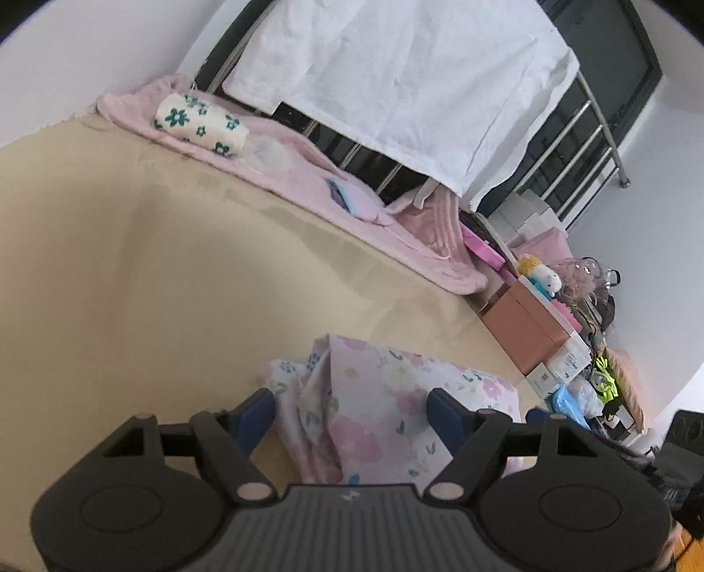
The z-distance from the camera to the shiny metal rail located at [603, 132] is 833 mm.
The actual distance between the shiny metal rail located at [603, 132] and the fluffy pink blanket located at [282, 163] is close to 1244 mm.
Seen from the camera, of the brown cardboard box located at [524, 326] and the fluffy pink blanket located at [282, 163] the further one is the brown cardboard box.
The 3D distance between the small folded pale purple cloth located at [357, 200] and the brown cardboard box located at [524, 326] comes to 442 mm.
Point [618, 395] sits 647 mm from the camera.
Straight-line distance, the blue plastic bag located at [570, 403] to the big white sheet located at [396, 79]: 808 mm.
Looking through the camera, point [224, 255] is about 258 mm away.
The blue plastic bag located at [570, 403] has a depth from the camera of 541 mm.
